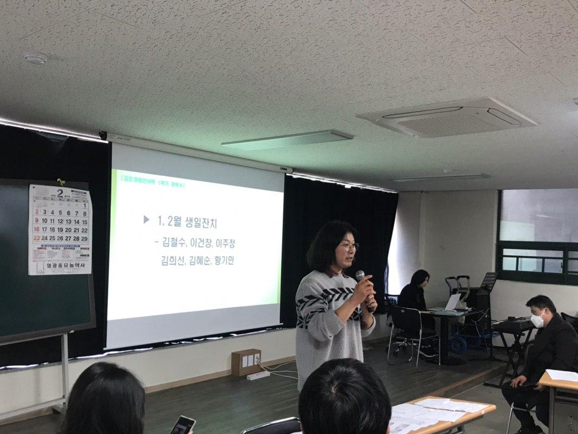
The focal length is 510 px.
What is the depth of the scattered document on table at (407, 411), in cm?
265.2
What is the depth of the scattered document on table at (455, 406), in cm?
275.0
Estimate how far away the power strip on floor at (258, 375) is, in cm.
586.7
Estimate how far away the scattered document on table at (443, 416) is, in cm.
255.7
